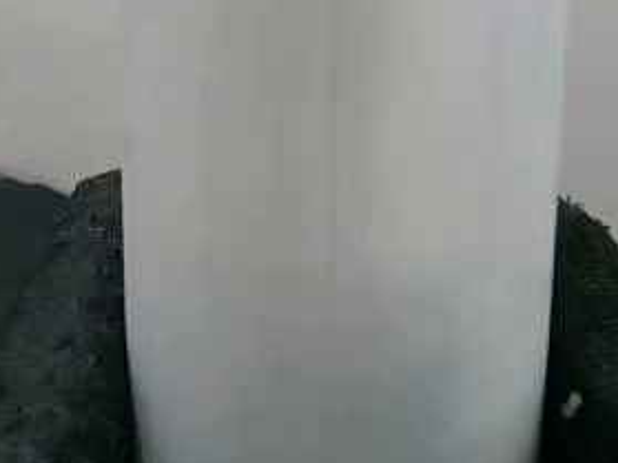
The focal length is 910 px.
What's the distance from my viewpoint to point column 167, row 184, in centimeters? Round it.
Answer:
6 cm
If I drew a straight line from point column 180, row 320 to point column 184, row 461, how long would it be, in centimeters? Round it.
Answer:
1 cm
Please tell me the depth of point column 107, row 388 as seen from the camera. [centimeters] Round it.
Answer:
6 cm
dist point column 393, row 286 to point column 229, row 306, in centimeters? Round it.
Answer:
1 cm
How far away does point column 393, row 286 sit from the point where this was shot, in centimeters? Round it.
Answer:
6 cm
